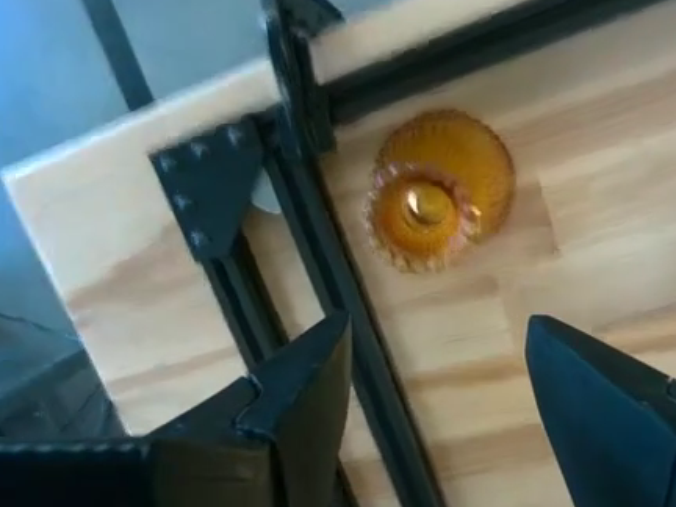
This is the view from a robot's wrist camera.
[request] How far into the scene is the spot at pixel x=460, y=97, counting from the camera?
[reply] 23.4 centimetres
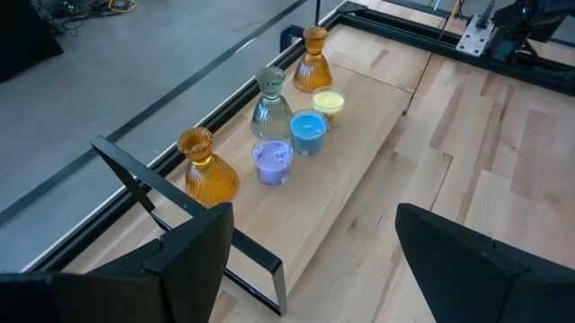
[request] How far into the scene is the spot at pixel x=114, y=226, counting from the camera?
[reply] 39.6 centimetres
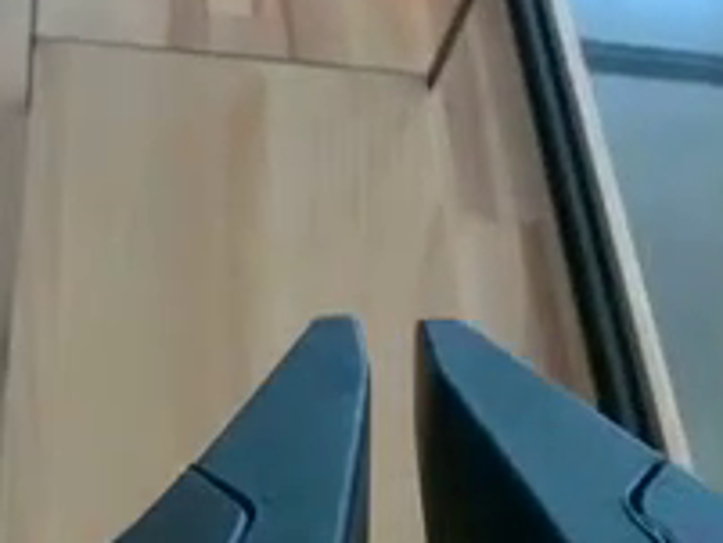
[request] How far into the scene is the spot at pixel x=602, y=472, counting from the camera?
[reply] 7.6 centimetres
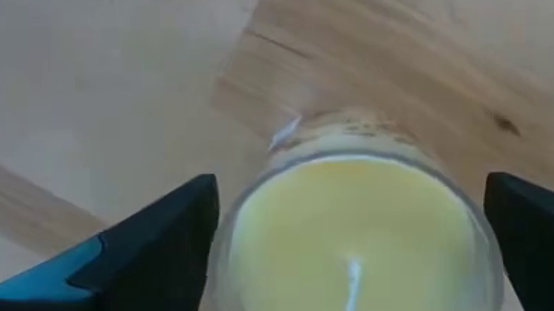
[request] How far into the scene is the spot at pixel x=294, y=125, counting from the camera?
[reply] 11.8 centimetres
